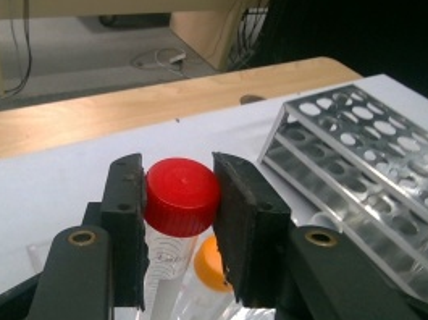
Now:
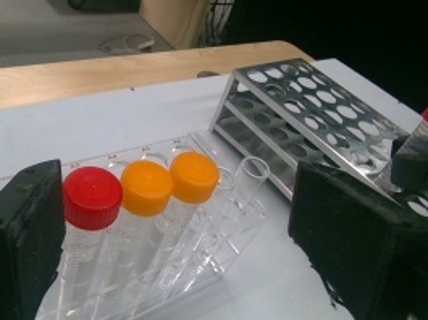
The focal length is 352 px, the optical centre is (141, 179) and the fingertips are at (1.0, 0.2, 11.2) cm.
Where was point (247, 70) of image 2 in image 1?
[299, 102]
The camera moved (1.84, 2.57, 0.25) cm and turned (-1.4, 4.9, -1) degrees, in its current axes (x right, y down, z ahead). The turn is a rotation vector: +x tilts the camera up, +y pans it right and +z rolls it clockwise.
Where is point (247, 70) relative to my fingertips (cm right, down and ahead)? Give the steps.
In image 1: (299, 102)
Lens distortion: small
Without the rotation = (299, 102) rotated by (1.4, -4.9, 1) degrees = (266, 98)
Parallax in y = 98 - 70 = 28 px
Pixels from centre = 98 - 179 = -81 px
Depth = (focal length × move down - pixels from centre × move ahead) / parallax = (352 × 2.57 - (-81) × 0.25) / 28 = (904.64 - (-20.25)) / 28 = 924.89 / 28 = 33.0 cm
Right of the camera = (x - centre x) × depth / focal length = (247 - 141) × 33.0 / 352 = 9.9 cm
Down from the camera = (y - centre y) × depth / focal length = (70 - 179) × 33.0 / 352 = -10.2 cm
Offset = (right, down, depth) - fingertips = (9.9, -10.2, 33.0) - (1.0, 0.2, 11.2) = (8.9, -10.4, 21.8) cm
If I closed now, would that point be between the fingertips? no
